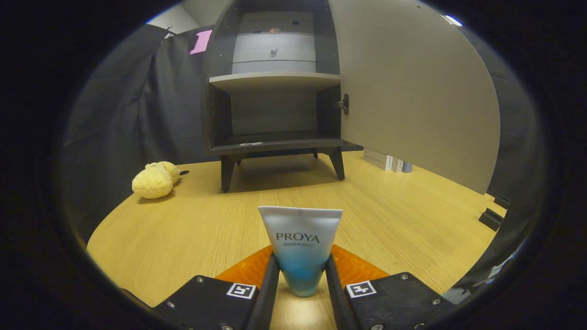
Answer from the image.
The spot at (345,105): less than 23 in from camera? Answer: yes
Between the spot at (414,127) and the spot at (337,98), what's the distance, in inches? Digits only. Answer: 10.9
The spot at (185,251) and the spot at (233,145): which of them is farther from the lens? Answer: spot at (233,145)
Q: distance between the spot at (185,251) and the spot at (233,145), in inches? Digits only. Answer: 9.8
I'm wondering how far the spot at (295,241) is from the spot at (355,64). (in inches) Digits only. Answer: 15.5
Depth estimate for the spot at (414,127), please. (in inches) Digits only. Answer: 6.9
